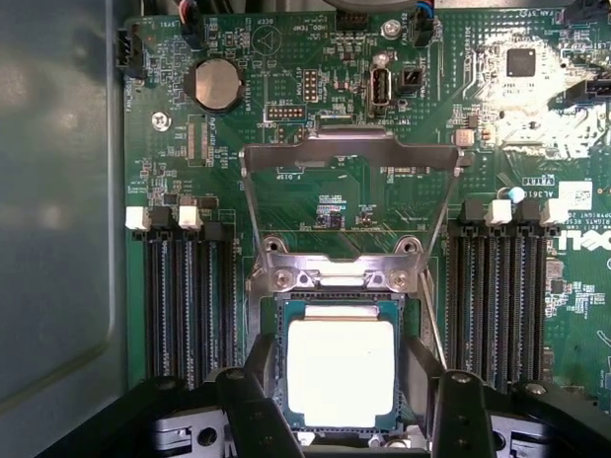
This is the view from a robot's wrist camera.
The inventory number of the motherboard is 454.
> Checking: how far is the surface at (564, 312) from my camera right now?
The distance between the camera and the surface at (564, 312) comes out to 15.6 cm.
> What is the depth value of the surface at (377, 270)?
The camera sees the surface at (377, 270) at a depth of 15.3 cm.
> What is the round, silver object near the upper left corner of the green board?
A coin cell battery
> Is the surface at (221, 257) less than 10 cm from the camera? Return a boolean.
False
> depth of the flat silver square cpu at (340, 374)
Seen from the camera, the flat silver square cpu at (340, 374) lies at a depth of 15.2 cm.
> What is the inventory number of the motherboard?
The inventory number of the motherboard is 454.
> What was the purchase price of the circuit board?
The purchase price of the circuit board cannot be determined from the photo.
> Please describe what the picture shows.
The picture shows a green computer motherboard inside a grey case, with a processor in an open socket between two groups of memory slots and black gripper fingers reaching in from the bottom edge.
